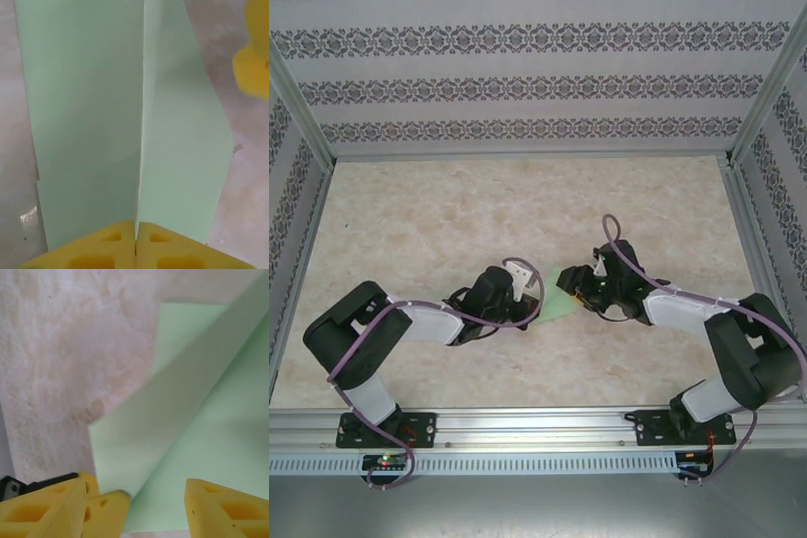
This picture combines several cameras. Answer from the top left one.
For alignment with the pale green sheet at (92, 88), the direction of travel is left.
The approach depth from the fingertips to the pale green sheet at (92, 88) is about 6.1 centimeters.
